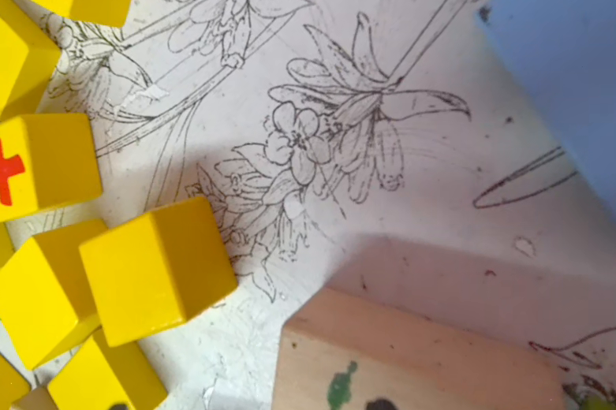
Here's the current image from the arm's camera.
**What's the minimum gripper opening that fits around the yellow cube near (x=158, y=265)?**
4.0 centimeters

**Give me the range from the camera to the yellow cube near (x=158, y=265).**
14.3 centimeters

